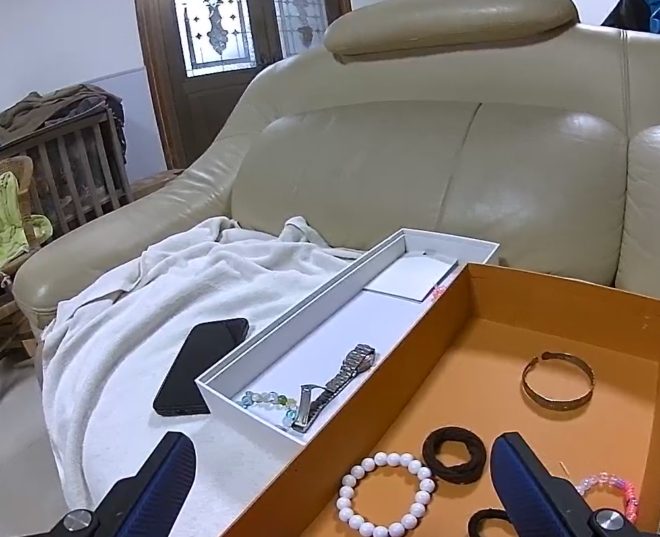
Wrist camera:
camera range to the spot at pixel (187, 363) ... 15.3 inches
Euclidean the spot at pixel (451, 510)–the spot at pixel (562, 144) ... 18.6 inches
camera proximity the spot at pixel (209, 153) vs the spot at pixel (562, 144) ... the spot at pixel (562, 144)
front-most of the spot at pixel (475, 287), the spot at pixel (224, 262) ... the spot at pixel (475, 287)
the spot at pixel (82, 256) distance from viewpoint ... 25.9 inches
the spot at pixel (451, 510) distance from lens ... 8.1 inches
measured distance the spot at pixel (187, 363) to the spot at pixel (475, 287) ... 11.5 inches
